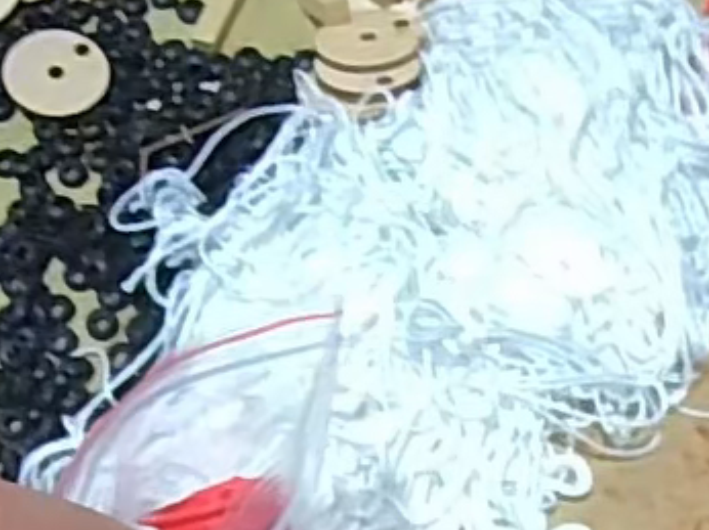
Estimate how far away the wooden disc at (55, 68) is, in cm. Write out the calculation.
Edge pixels: (0, 73), (111, 73)
True size ≈ 3.8 cm
Size in the image = 111 - 0 = 111 px
Focal length ≈ 1140 px
Depth = focal length * true size / size in the image = 1140 * 3.8 / 111 = 39.0 cm
